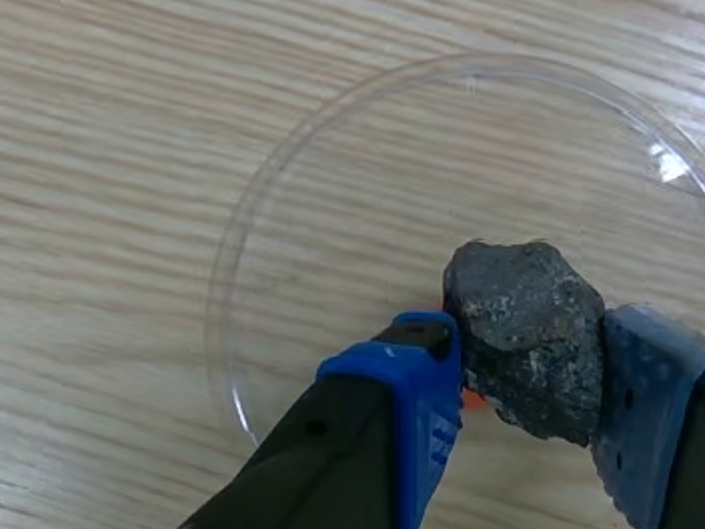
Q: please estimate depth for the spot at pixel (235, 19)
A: 15.0cm.
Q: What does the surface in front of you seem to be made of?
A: It seems to be made of light wood, or a material with a wood-grain finish.
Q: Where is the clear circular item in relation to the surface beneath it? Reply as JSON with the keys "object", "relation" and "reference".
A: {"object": "clear round dish", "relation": "on", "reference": "wood-grain tabletop"}
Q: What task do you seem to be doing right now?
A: I seem to be picking up or placing a lump with my gripper over a round dish.
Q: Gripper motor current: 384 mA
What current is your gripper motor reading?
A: My gripper motor current reads 384 mA.
